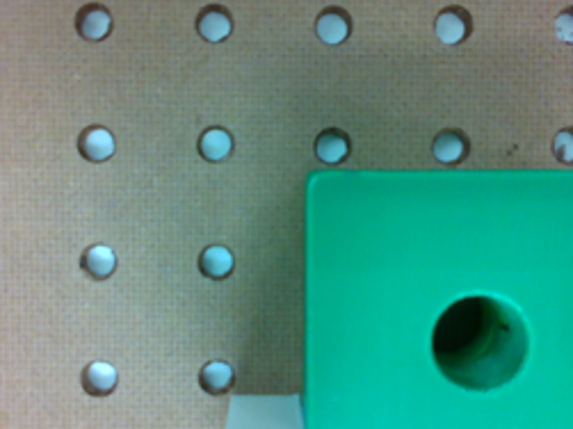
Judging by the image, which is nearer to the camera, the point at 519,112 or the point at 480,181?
the point at 480,181

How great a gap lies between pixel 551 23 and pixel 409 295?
0.072 meters

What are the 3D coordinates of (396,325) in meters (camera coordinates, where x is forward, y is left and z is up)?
(0.118, -0.019, -0.019)

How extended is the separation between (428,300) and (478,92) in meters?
0.055

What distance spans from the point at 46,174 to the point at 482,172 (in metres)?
0.090

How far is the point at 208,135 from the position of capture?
0.499 feet

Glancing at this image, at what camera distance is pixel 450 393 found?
118mm

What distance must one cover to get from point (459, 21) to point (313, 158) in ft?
0.142

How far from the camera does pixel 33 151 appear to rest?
150 mm

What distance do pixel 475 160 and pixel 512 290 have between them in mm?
41

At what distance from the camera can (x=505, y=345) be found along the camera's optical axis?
0.127m

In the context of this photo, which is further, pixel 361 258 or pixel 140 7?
pixel 140 7

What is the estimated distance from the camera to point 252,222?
0.151 meters

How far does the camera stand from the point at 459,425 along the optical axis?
0.386 ft

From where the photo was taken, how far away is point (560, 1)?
5.92 inches

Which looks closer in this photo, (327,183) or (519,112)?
(327,183)

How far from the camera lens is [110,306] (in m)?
0.151

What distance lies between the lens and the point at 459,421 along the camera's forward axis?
0.118 meters

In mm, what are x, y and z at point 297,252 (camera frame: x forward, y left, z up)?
(151, -2, -8)

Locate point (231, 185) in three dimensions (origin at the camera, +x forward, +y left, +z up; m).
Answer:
(0.150, 0.012, 0.006)

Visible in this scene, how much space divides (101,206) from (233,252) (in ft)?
0.098
